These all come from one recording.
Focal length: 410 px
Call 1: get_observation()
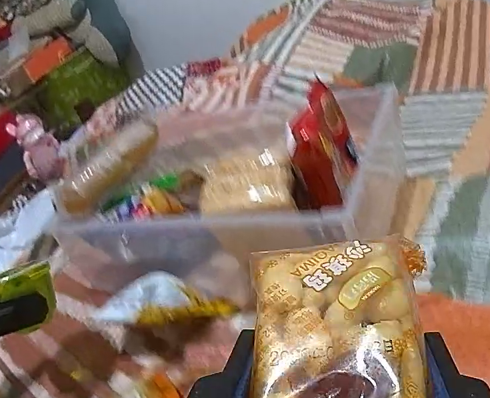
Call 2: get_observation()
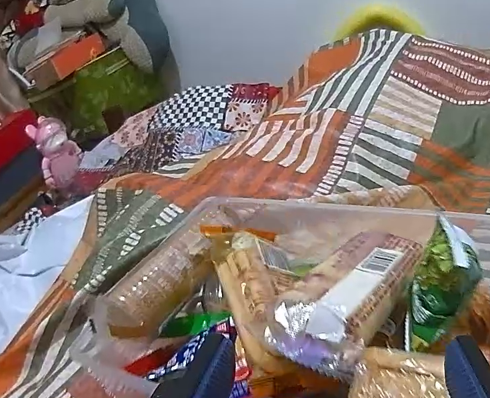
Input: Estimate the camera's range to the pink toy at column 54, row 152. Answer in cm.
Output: 100.8
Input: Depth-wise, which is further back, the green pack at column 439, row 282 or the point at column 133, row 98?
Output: point at column 133, row 98
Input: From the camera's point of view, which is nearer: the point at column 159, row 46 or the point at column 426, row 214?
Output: point at column 426, row 214
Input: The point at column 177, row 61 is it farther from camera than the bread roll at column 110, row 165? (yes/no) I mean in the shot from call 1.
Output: yes
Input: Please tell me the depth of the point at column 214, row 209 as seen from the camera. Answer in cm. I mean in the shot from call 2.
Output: 28.2
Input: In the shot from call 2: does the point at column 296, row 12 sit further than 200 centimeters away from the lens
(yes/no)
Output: no
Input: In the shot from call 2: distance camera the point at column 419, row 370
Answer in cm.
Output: 13.1
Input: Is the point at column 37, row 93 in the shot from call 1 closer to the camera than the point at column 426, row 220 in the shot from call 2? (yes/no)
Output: no
